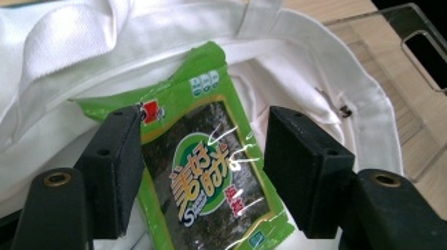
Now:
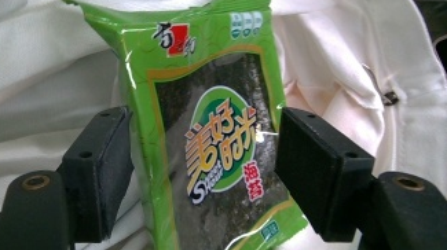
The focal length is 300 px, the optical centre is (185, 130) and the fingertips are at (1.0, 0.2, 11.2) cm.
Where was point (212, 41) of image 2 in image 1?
[179, 104]
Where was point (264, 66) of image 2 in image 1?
[229, 108]
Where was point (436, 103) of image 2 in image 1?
[380, 111]
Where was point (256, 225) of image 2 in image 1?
[244, 236]
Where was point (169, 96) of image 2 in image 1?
[152, 152]
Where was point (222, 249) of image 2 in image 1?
out of view
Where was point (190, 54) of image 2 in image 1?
[162, 118]
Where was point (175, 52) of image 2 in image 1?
[150, 121]
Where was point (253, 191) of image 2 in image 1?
[236, 209]
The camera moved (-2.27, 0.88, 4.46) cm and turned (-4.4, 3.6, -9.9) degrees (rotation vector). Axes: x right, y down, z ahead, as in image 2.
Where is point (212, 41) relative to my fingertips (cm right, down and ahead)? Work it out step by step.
Same point in image 1: (179, 104)
Lens distortion: small
Corrected for the turn = (179, 104) rotated by (4.4, -3.6, 9.9) degrees = (167, 78)
Disparity in x = 167 − 212 = -45 px
Pixels from centre = 167 − 185 = -18 px
Depth = (focal length × move right − pixels from centre × move ahead) / disparity = (300 × (-2.27) − (-18) × 4.46) / (-45) = (-681 − (-80.28)) / (-45) = -600.72 / (-45) = 13.3 cm
Right of the camera = (x − centre x) × depth / focal length = (212 − 185) × 13.3 / 300 = 1.2 cm
Down from the camera = (y − centre y) × depth / focal length = (41 − 130) × 13.3 / 300 = -3.9 cm
From the fingertips = (right, down, depth) − fingertips = (1.2, -3.9, 13.3) − (1.0, 0.2, 11.2) = (0.2, -4.1, 2.1) cm
Is that point where the fingertips would close? no
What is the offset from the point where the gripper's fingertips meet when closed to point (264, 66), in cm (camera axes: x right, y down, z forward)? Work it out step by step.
Same point in image 1: (229, 108)
Lens distortion: small
Corrected for the turn = (229, 108) rotated by (4.4, -3.6, 9.9) degrees = (215, 91)
Disparity in x = 215 − 264 = -49 px
Pixels from centre = 215 − 185 = 30 px
Depth = (focal length × move right − pixels from centre × move ahead) / disparity = (300 × (-2.27) − 30 × 4.46) / (-49) = (-681 − 133.8) / (-49) = -814.8 / (-49) = 16.6 cm
Right of the camera = (x − centre x) × depth / focal length = (264 − 185) × 16.6 / 300 = 4.4 cm
Down from the camera = (y − centre y) × depth / focal length = (66 − 130) × 16.6 / 300 = -3.5 cm
From the fingertips = (right, down, depth) − fingertips = (4.4, -3.5, 16.6) − (1.0, 0.2, 11.2) = (3.4, -3.7, 5.4) cm
Is that point where the fingertips would close? no
